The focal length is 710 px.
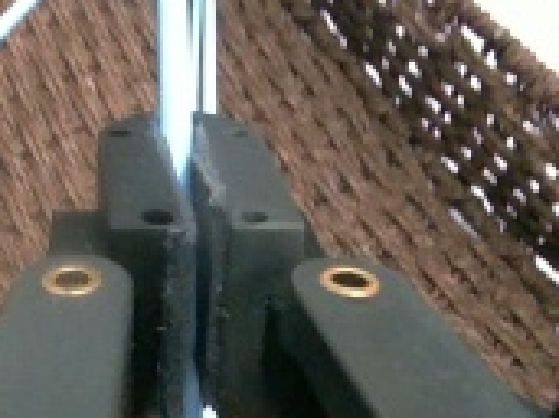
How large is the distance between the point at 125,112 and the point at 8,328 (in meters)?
0.211

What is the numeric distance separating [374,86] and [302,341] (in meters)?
0.234

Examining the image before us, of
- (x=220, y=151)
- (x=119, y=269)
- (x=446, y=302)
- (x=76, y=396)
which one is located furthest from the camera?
(x=446, y=302)

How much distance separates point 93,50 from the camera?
0.283 meters

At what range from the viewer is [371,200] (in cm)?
27.8

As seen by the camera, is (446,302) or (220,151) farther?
(446,302)

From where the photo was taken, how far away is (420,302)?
81 millimetres

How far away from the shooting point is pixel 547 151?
24.9 centimetres

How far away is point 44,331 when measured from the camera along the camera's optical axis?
0.223 feet

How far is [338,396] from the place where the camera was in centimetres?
7.0

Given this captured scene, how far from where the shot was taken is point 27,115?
26.0 centimetres

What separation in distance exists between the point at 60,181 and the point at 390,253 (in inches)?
4.78

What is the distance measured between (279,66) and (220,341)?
22.4 centimetres

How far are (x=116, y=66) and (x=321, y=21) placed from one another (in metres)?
0.091

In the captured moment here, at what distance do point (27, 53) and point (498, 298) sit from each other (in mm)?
199

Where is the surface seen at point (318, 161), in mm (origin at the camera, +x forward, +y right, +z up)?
(281, 13, 18)

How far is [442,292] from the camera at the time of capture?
26.4 cm

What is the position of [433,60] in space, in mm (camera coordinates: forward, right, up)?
(271, 52, 52)

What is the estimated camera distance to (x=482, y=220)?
28.2cm

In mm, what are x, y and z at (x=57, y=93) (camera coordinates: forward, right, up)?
(268, -87, 46)

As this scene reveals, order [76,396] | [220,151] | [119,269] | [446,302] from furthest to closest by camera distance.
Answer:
[446,302], [220,151], [119,269], [76,396]

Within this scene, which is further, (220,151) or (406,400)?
(220,151)

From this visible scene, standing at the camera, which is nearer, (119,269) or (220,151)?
(119,269)
